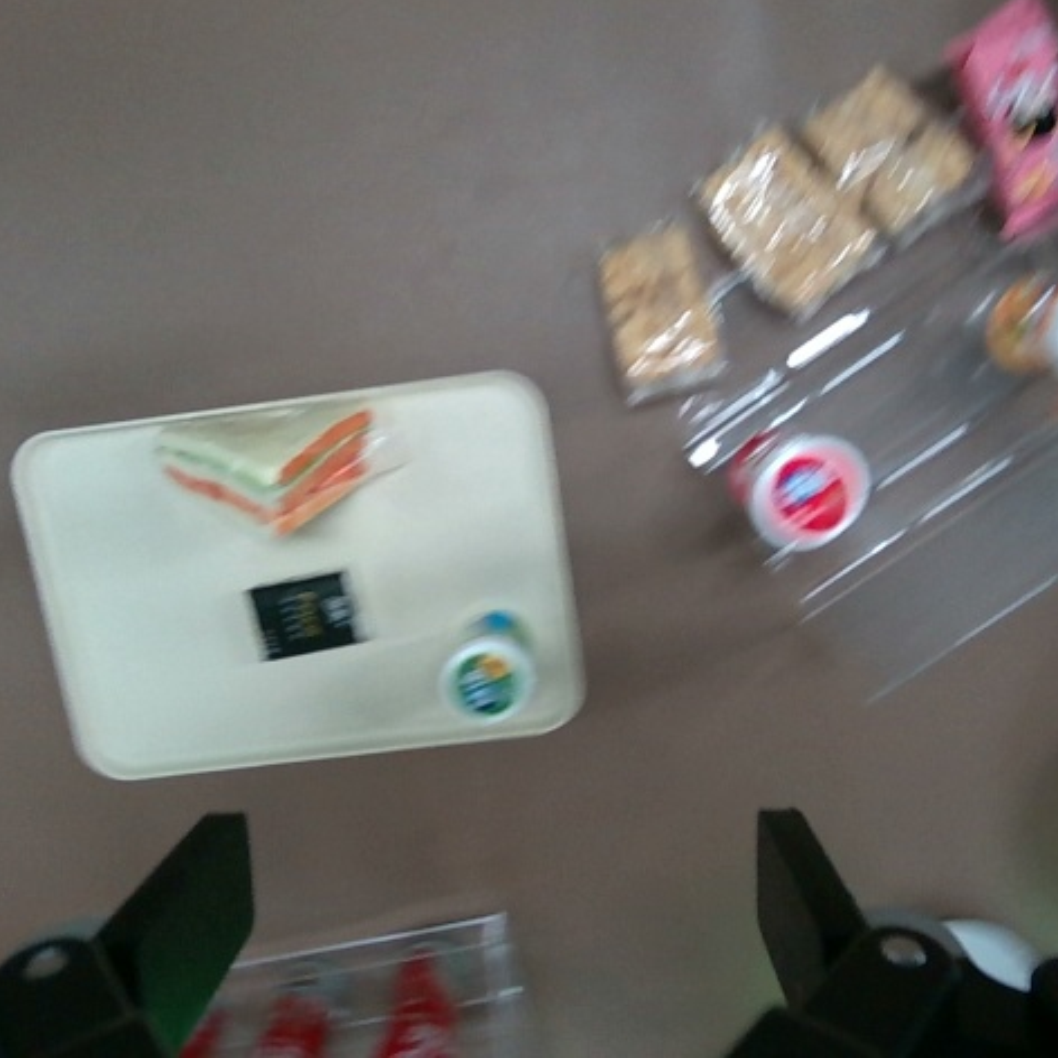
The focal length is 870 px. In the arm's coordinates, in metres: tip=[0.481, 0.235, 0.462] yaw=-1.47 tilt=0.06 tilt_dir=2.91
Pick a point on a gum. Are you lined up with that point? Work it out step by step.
Gum: at (492, 675)
Where the gripper would land: (567, 476)
Offset right in the image ≈ -0.049 m
Offset up in the image ≈ -0.117 m
Image right, in the arm's axes = (cos(yaw), sin(yaw)) = (cos(-1.47), sin(-1.47)) = (0.101, -0.995)
Image up, in the arm's axes = (-sin(yaw), cos(yaw)) = (0.995, 0.101)
Move = offset right * image right + offset up * image up = -0.049 * (0.101, -0.995) + (-0.117) * (0.995, 0.101) = (-0.121, 0.037) m
Goal = tip + move = (0.481, 0.235) + (-0.121, 0.037) = (0.360, 0.272) m
Distance to move = sqrt((-0.121)^2 + 0.037^2) = 0.127 m
Lined up (within 0.02 m)? 0.127 >= 0.02, so no
